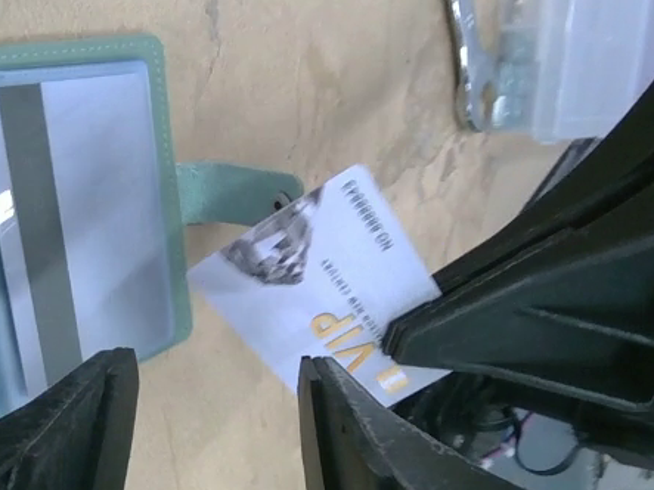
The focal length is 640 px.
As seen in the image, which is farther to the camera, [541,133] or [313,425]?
[541,133]

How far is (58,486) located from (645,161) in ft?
0.561

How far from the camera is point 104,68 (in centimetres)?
17.5

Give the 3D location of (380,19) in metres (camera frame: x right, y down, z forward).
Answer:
(0.024, -0.105, 0.305)

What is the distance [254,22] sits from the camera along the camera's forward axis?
0.235 meters

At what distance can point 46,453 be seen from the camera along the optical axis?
8.1cm

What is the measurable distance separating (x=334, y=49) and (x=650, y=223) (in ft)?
0.503

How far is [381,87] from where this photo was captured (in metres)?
0.317

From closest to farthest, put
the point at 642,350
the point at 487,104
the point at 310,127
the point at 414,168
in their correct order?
1. the point at 642,350
2. the point at 310,127
3. the point at 414,168
4. the point at 487,104

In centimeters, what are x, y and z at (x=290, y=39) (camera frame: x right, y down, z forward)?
(-1.5, -8.2, 25.4)

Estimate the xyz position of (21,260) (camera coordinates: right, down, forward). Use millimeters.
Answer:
(-81, 4, 161)

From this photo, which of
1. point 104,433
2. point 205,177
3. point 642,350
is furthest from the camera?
point 205,177

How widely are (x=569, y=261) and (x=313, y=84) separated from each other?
0.136 metres

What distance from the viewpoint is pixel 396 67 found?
324 millimetres

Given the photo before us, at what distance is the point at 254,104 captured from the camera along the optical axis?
243mm

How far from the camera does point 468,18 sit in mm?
366

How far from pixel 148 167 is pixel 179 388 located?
0.088 m

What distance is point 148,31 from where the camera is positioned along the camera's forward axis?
0.642 ft

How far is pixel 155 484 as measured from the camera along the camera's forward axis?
0.233 metres

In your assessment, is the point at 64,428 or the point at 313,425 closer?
the point at 64,428

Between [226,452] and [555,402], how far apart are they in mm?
282

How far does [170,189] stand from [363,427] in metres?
0.133

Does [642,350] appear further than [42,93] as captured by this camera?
Yes
